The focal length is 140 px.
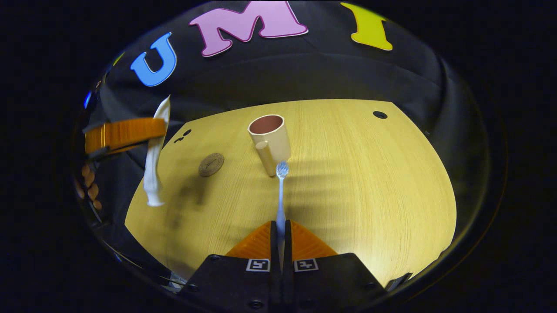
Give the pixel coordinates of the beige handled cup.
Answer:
(269, 139)

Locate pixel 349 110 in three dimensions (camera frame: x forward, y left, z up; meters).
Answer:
(0.415, -0.248, 0.200)

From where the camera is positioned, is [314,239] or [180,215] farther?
[180,215]

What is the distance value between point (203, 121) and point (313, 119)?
1.776ft

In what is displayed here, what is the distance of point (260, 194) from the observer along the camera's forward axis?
27.7cm

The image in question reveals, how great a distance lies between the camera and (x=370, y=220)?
0.604 feet

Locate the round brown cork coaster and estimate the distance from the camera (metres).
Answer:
(211, 164), 0.375 metres

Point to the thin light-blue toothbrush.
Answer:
[281, 191]

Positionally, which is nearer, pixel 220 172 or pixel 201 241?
pixel 201 241

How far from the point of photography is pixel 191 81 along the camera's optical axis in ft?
1.315

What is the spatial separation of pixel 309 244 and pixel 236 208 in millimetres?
210

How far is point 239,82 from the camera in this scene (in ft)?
1.445

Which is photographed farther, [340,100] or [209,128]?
[209,128]

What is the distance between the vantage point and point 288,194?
10.33 inches

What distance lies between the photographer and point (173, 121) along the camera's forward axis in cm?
64.0

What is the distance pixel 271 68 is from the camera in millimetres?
380

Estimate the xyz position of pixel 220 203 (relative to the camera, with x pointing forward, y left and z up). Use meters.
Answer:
(0.280, 0.128, -0.107)

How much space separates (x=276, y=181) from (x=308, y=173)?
0.070m

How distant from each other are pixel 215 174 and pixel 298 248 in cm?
32.0

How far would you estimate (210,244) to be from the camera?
8.33 inches
